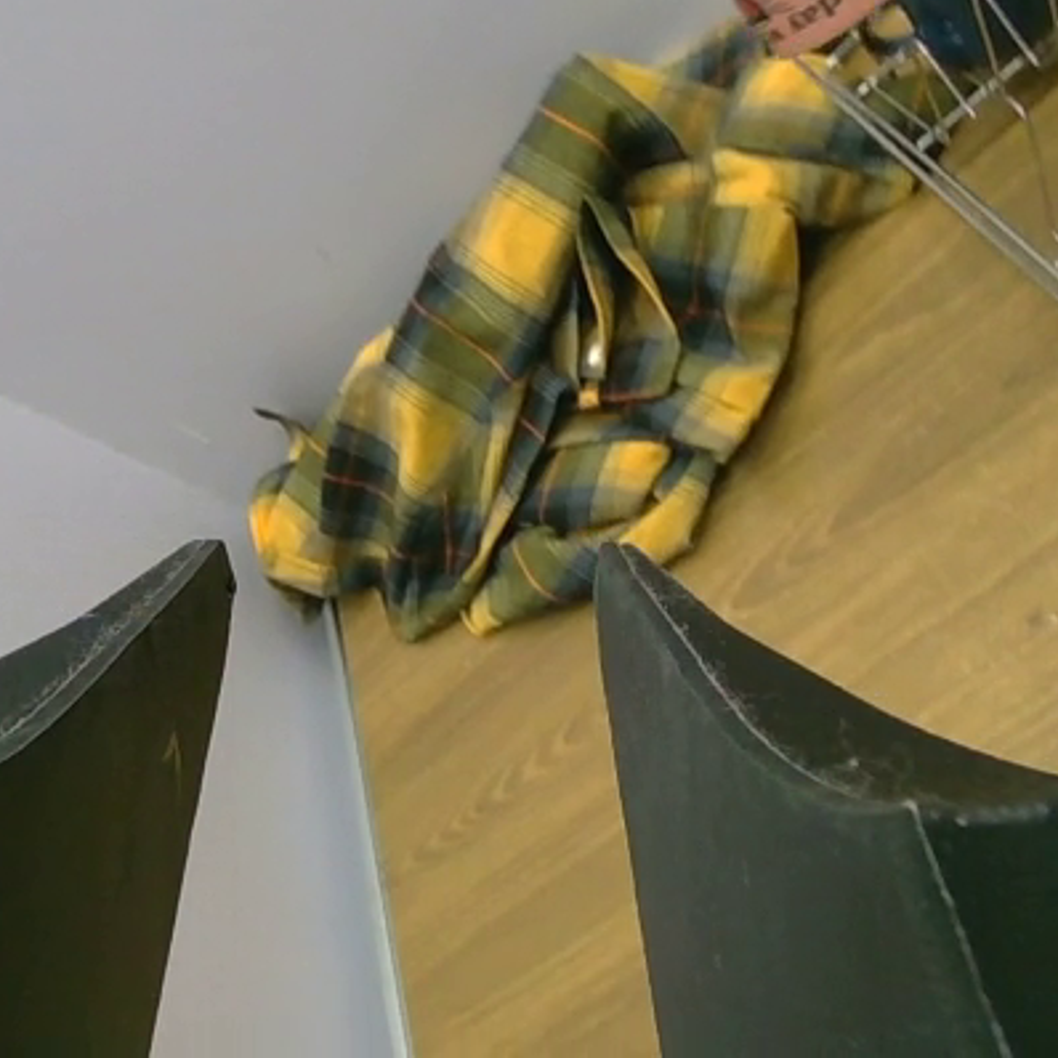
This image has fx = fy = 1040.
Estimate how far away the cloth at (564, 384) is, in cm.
60.0
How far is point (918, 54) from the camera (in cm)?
51.3
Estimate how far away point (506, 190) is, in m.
0.58
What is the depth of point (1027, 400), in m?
0.43
